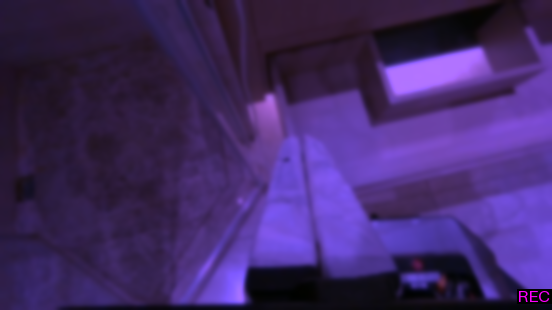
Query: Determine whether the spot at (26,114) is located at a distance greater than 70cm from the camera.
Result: yes
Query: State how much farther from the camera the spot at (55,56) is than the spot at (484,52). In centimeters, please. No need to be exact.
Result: 31cm
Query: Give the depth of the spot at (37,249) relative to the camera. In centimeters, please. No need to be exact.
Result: 93cm
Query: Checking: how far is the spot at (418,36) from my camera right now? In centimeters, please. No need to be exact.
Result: 85cm
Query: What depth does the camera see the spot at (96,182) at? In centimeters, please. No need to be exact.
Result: 98cm
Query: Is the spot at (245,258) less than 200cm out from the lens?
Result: yes
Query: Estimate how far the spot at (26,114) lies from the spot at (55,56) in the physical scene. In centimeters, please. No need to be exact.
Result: 25cm
